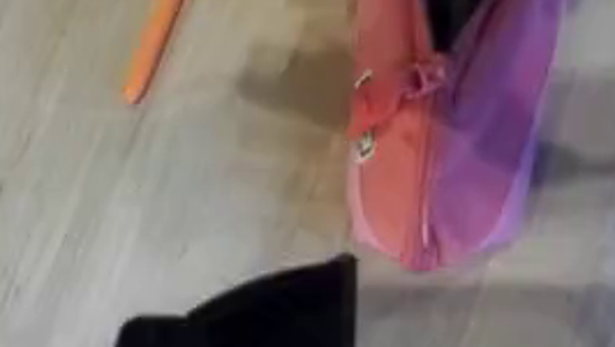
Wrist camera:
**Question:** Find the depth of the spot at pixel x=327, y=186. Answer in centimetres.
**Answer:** 40.6 cm

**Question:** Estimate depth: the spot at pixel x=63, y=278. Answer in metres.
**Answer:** 0.412 m

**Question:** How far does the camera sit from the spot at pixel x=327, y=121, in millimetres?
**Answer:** 413 mm

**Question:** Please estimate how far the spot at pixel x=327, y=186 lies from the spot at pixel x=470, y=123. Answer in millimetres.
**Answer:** 104 mm

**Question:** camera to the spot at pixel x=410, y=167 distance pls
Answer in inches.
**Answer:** 12.5 in

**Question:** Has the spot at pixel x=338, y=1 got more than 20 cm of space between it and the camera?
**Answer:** yes

